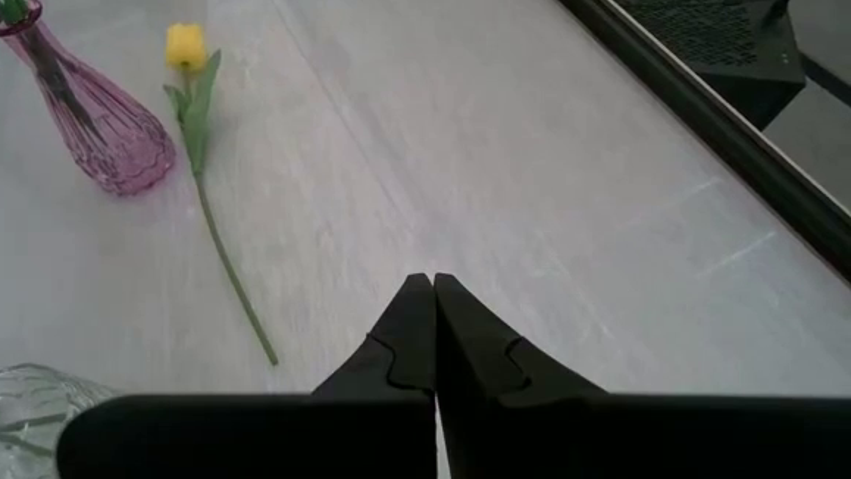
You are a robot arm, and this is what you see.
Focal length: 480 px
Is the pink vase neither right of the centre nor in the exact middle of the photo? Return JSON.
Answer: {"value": "yes"}
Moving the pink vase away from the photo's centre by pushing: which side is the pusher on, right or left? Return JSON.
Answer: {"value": "right"}
